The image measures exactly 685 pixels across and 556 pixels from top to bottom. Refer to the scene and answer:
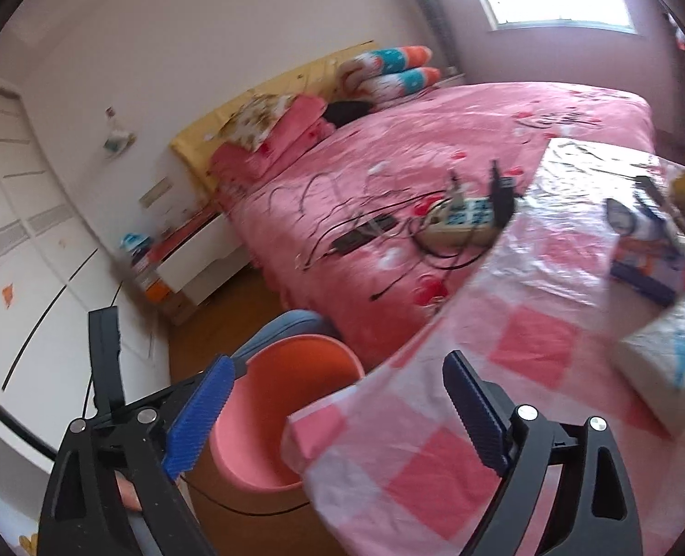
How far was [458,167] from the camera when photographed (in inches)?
24.29

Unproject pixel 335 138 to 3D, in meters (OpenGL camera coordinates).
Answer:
(-0.037, 0.782, -1.447)

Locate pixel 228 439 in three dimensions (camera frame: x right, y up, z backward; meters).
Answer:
(-0.150, -0.214, -0.307)

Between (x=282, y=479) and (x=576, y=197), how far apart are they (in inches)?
20.87

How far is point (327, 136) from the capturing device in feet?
5.078

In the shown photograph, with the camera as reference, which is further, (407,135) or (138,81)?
(138,81)

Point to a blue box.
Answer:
[650, 270]

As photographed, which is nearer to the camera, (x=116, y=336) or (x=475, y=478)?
(x=475, y=478)

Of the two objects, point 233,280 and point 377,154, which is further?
point 233,280

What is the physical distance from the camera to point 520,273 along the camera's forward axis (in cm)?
20.7

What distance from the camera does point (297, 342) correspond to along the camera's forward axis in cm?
37.5

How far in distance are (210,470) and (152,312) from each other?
4.277 feet

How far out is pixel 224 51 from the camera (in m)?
1.388

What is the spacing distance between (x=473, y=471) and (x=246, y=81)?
224.0cm

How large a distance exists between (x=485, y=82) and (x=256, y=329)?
291.4 centimetres

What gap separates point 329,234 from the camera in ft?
2.038

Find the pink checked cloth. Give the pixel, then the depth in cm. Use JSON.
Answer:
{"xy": [431, 457], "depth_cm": 14.1}

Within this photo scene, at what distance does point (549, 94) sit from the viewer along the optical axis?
809mm

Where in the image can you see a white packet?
(664, 361)

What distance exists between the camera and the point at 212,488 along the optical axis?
2.469ft
